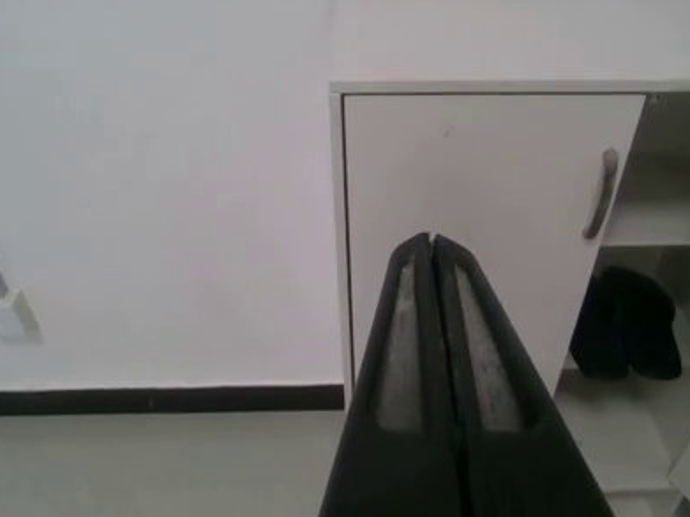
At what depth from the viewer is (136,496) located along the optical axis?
113.2 cm

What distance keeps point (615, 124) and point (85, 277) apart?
0.900m

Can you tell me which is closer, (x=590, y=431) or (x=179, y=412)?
(x=590, y=431)

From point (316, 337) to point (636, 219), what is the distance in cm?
64.4

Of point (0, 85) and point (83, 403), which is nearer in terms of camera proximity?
point (0, 85)

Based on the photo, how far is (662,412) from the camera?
980mm

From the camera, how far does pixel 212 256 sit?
1019 millimetres

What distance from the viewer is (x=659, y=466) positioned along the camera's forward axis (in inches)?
37.68

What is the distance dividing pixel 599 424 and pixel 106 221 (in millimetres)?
943

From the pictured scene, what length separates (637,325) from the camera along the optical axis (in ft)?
2.860

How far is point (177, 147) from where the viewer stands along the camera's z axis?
0.891m

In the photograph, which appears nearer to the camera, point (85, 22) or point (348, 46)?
point (348, 46)

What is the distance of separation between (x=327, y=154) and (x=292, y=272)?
25.9 cm

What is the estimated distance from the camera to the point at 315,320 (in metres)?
1.112

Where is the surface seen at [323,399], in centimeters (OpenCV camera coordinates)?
(-4.6, 30.6, 124.0)

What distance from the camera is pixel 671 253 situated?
0.960 meters

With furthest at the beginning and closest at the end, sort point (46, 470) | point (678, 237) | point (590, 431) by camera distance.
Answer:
point (46, 470)
point (590, 431)
point (678, 237)

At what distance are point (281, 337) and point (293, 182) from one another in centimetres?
35.5

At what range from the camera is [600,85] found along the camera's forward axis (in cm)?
49.6

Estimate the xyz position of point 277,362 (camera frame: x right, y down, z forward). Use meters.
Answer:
(-0.138, 0.214, 1.186)

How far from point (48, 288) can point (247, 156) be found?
47.3cm

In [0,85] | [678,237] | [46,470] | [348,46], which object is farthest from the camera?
[46,470]

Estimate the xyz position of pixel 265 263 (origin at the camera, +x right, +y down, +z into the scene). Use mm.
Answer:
(-139, 10, 1025)
